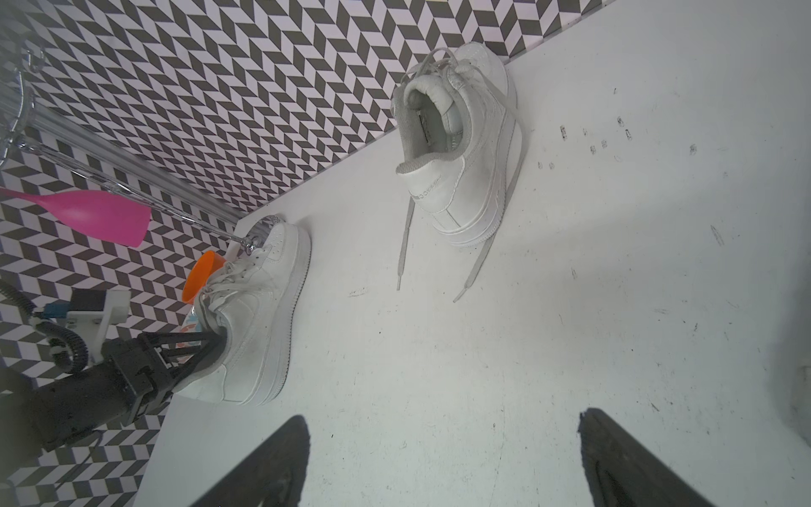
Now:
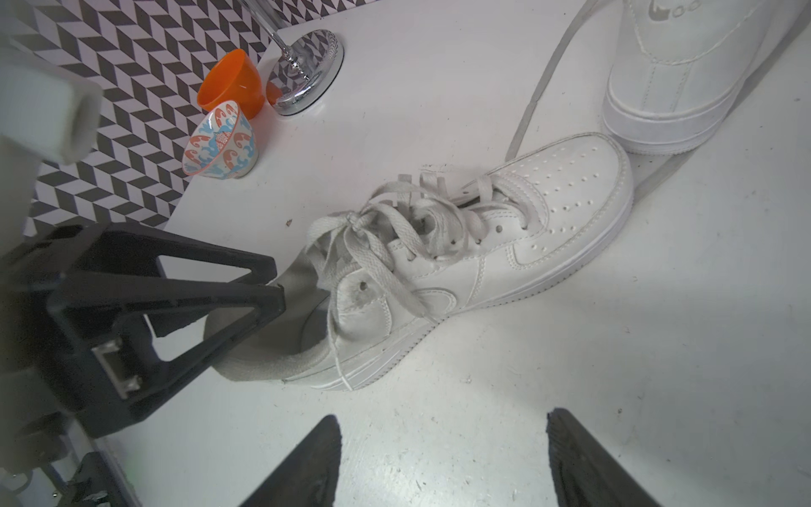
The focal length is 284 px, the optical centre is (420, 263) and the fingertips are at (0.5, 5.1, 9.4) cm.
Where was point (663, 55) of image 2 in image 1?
[432, 210]
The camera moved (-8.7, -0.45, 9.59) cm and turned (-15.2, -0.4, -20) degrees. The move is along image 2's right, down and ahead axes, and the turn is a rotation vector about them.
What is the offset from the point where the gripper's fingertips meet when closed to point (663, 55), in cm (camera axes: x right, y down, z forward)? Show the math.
Same point in image 1: (432, 210)
Lens distortion: small
With the camera's turn undone = (432, 210) rotated by (15.2, 0.4, 20) degrees = (468, 136)
Shift in x = 468 - 663 = -195 px
Pixels from centre = 468 - 420 = 48 px
Depth = (focal length · move right - pixels from centre · move ahead) / shift = (284 · (-8.7) - 48 · 9.59) / (-195) = (-2470.8 - 460.32) / (-195) = -2931.12 / (-195) = 15.0 cm
Right of the camera ≈ 12.8 cm
Down from the camera ≈ -10.3 cm
From the fingertips = (right, down, depth) - fingertips = (12.8, -10.3, 15.0) - (0.5, 5.1, 9.4) = (12.3, -15.4, 5.6) cm
Would the fingertips close on that exact spot? no
